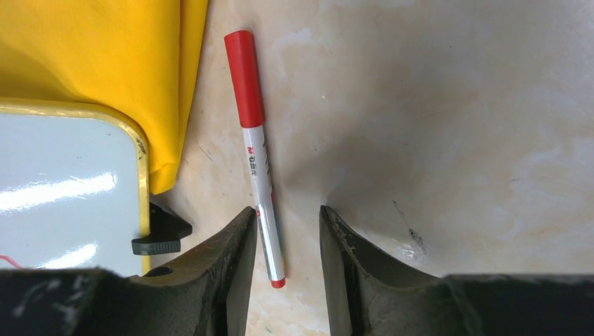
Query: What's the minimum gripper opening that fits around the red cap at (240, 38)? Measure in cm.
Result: Edge to edge, the red cap at (240, 38) spans 1.2 cm.
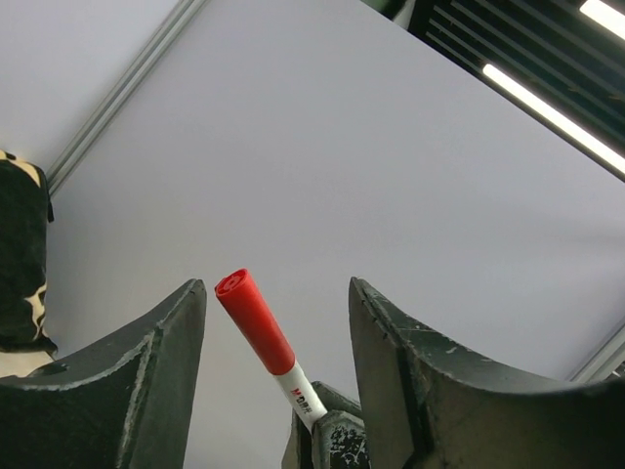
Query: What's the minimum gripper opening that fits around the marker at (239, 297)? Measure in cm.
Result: Edge to edge, the marker at (239, 297) spans 1.1 cm.
